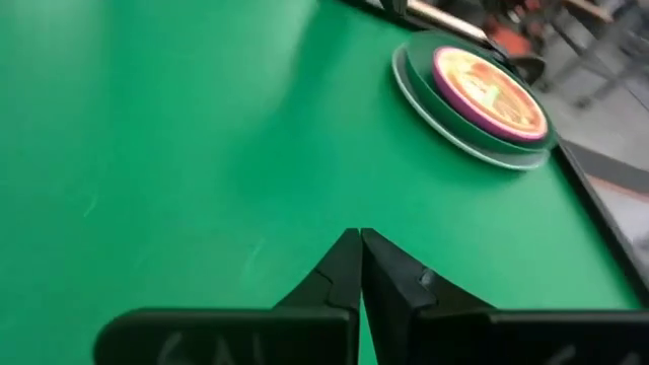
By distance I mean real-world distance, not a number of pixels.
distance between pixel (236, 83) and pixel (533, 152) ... 387 millimetres
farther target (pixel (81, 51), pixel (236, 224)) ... pixel (81, 51)
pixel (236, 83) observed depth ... 336 millimetres
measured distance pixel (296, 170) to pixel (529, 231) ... 274 millimetres
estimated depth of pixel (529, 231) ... 369 millimetres
